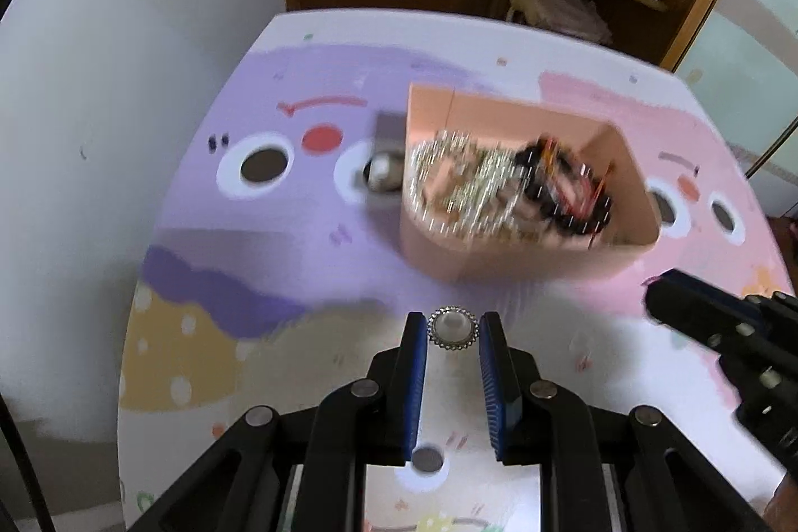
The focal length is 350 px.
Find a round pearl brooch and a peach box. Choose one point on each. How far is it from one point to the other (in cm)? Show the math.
Round pearl brooch: pixel (452, 330), depth ≈ 13.0 cm
Peach box: pixel (505, 249), depth ≈ 18.2 cm
Gap across the image ≈ 4.1 cm
Depth gap = 18.2 - 13.0 = 5.2 cm
Straight-line distance = sqrt(gap across the image^2 + depth gap^2) = sqrt(4.1^2 + 5.2^2) = 6.6 cm
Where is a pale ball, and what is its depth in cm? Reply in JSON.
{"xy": [383, 170], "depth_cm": 21.3}
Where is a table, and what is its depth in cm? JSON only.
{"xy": [253, 249], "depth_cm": 20.5}
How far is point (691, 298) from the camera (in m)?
0.11
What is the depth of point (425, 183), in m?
0.24
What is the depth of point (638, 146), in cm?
32.7
